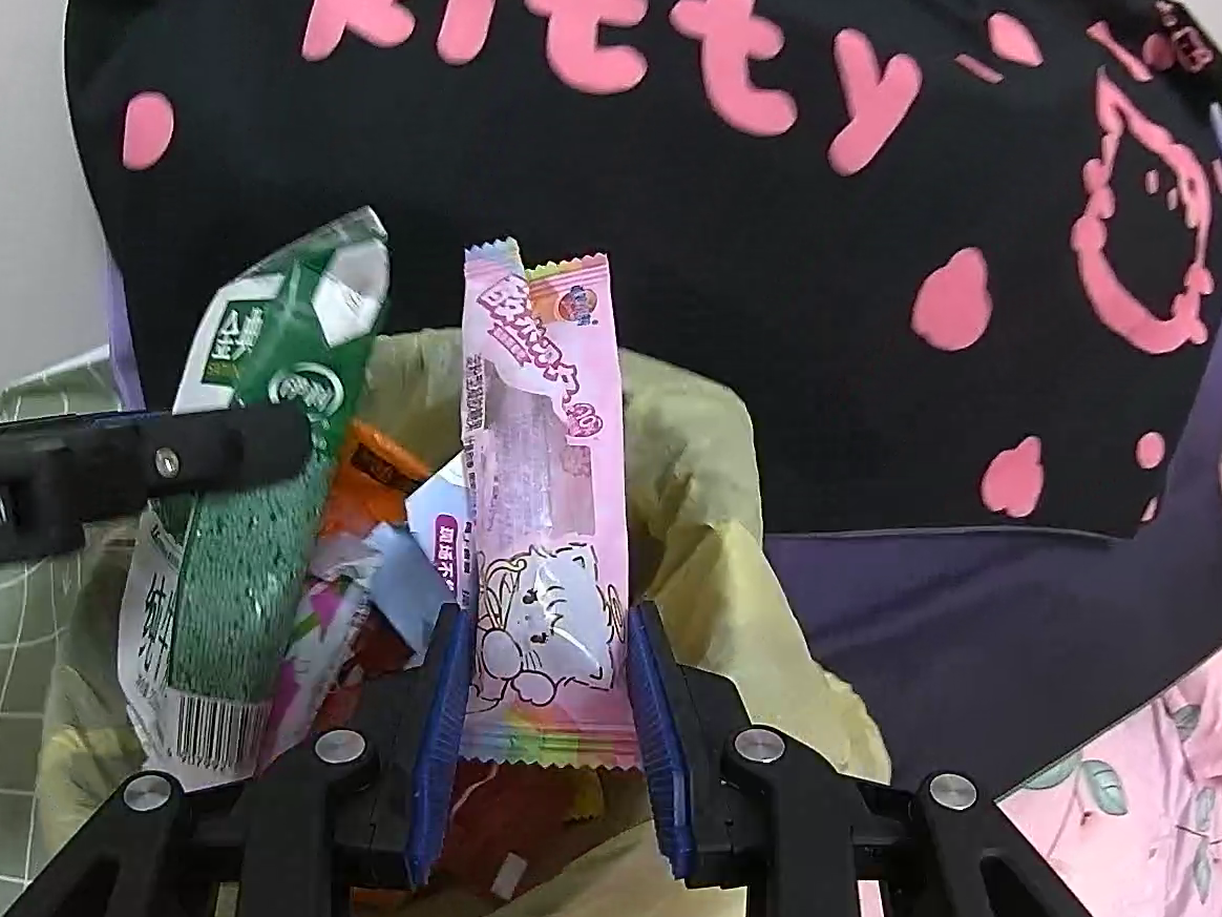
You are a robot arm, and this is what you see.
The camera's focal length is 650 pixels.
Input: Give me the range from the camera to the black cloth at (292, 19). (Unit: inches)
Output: roughly 8.7 inches
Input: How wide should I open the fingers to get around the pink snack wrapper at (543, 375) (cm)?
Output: roughly 3.1 centimetres
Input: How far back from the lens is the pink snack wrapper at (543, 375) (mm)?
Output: roughly 134 millimetres
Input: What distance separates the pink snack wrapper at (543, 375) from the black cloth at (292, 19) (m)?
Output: roughly 0.224 metres
